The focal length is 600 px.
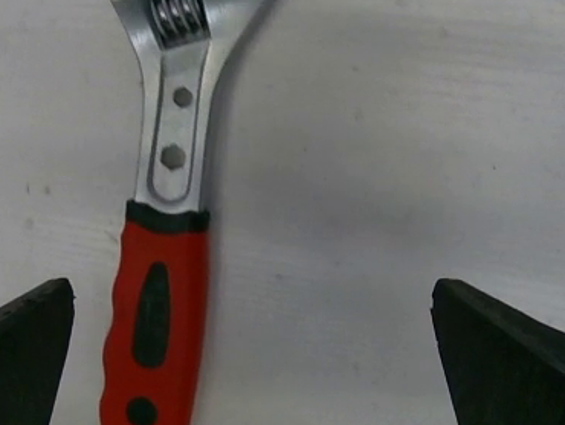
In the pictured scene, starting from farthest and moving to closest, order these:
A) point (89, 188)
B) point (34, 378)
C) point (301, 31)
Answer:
point (89, 188), point (301, 31), point (34, 378)

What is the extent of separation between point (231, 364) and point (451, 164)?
10.8 centimetres

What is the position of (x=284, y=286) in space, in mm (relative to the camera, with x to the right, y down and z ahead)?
(1, 27, 218)

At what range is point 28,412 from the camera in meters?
0.120

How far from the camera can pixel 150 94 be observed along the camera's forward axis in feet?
0.645

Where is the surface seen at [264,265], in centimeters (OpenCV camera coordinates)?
(-0.6, 1.9, 21.7)

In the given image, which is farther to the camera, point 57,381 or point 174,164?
point 174,164

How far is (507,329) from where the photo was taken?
0.361ft

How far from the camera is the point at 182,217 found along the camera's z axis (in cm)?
20.2

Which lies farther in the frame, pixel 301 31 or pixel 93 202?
pixel 93 202

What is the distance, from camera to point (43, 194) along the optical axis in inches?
8.66

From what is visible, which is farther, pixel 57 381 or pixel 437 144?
pixel 437 144

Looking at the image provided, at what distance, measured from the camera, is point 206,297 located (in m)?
0.215

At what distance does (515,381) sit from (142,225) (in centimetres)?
13.4

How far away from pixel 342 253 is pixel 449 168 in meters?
0.046

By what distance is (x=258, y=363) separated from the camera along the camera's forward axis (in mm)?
226

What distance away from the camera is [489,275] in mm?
208

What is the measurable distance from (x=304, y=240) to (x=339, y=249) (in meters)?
0.013

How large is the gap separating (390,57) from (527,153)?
5.5 cm

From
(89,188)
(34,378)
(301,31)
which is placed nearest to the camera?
(34,378)

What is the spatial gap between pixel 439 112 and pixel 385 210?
0.121ft

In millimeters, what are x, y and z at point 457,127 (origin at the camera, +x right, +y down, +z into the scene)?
(57, -28, 198)

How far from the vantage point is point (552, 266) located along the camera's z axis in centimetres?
20.5
